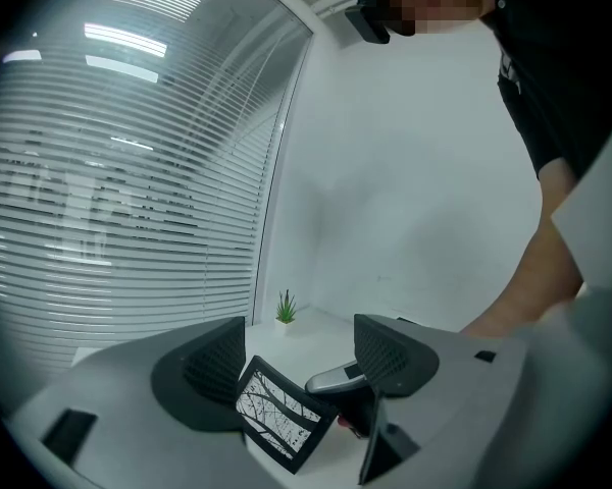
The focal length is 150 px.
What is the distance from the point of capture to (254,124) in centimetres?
42.2

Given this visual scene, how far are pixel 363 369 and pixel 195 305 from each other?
45.2 centimetres

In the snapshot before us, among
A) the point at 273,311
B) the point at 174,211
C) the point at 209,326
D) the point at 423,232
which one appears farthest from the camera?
the point at 273,311

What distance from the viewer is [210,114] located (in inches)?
12.22

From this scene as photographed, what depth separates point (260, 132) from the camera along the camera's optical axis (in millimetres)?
447

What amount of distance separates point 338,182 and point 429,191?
38.6 cm

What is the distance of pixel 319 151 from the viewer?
0.659m

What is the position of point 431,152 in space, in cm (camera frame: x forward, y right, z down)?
(42.8, 47.6, -34.6)

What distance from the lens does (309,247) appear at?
67.5 centimetres

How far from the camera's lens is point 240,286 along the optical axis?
0.467 m

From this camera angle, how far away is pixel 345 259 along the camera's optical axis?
2.064 ft

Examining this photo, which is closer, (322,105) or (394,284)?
(394,284)

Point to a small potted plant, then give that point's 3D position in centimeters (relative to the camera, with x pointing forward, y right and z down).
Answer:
(286, 308), at (47.1, -6.4, 20.5)

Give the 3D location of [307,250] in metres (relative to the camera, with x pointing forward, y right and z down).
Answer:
(0.667, 0.007, 0.025)

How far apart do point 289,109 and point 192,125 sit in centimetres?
38.9

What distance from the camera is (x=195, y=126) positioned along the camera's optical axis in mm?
291

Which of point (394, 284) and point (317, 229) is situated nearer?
point (394, 284)

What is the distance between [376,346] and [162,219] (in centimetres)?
44.7
